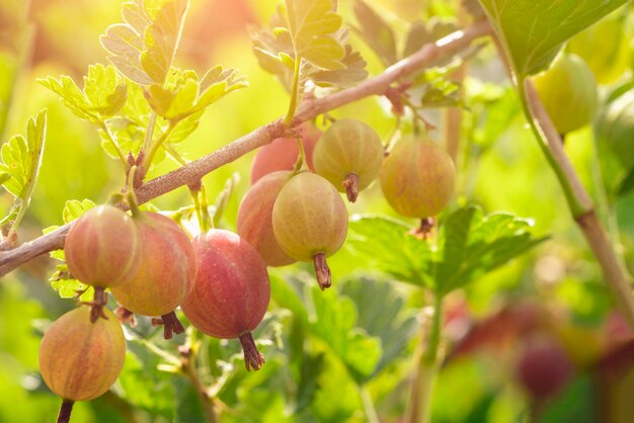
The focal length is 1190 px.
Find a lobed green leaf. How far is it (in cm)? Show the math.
Pixel: (450, 253)
Edges: (352, 251), (543, 239)
Size in pixels = √((543 − 352)² + (251 − 239)²) = 191 px
Physical size ≈ 4.5 cm
Depth = focal length × physical size / size in pixels = 1190 × 4.5 / 191 = 28.0 cm
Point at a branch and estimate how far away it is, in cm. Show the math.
Pixel: (586, 206)
Edges: (526, 79), (633, 326)
Size in pixels = √((633 − 526)² + (326 − 79)²) = 269 px
Physical size ≈ 6.0 cm
Depth = focal length × physical size / size in pixels = 1190 × 6.0 / 269 = 26.5 cm
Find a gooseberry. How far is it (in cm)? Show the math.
Pixel: (229, 290)
Edges: (217, 230), (247, 370)
Size in pixels = √((247 − 217)² + (370 − 230)²) = 143 px
Physical size ≈ 2.7 cm
Depth = focal length × physical size / size in pixels = 1190 × 2.7 / 143 = 22.5 cm
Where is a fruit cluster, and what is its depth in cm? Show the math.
Pixel: (314, 186)
Edges: (237, 223), (446, 154)
Size in pixels = √((446 − 237)² + (223 − 154)²) = 220 px
Physical size ≈ 4.3 cm
Depth = focal length × physical size / size in pixels = 1190 × 4.3 / 220 = 23.3 cm
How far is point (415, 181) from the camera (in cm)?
24.9
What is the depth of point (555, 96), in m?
0.286
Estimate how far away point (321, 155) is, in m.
0.238
